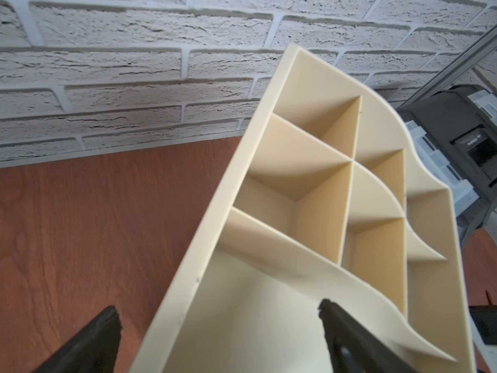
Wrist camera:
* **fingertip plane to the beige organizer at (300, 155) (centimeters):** 7
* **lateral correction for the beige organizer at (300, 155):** right
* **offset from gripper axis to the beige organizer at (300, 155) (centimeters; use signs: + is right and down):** (5, -5)
